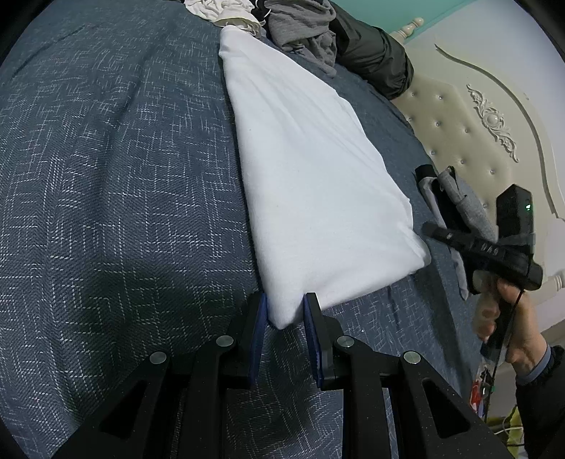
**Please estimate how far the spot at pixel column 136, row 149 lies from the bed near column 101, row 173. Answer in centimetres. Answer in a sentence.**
Measured in 3D, the distance from the spot at pixel column 136, row 149 to the bed near column 101, row 173 is 2.5 cm.

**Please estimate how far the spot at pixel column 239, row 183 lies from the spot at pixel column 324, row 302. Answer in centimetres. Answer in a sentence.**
Measured in 3D, the distance from the spot at pixel column 239, row 183 to the spot at pixel column 324, row 302 is 9.0 cm.

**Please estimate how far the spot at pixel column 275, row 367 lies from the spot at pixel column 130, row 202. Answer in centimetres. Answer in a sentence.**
Measured in 3D, the distance from the spot at pixel column 275, row 367 to the spot at pixel column 130, row 202 is 10.9 cm.

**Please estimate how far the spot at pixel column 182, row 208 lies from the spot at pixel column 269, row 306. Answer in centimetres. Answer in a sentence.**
Measured in 3D, the distance from the spot at pixel column 182, row 208 to the spot at pixel column 269, row 306 is 6.7 cm.

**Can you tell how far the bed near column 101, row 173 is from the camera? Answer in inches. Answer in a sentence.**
The bed near column 101, row 173 lies at roughly 3.1 in from the camera.

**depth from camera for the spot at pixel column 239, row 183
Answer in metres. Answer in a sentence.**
The spot at pixel column 239, row 183 has a depth from the camera of 0.134 m.

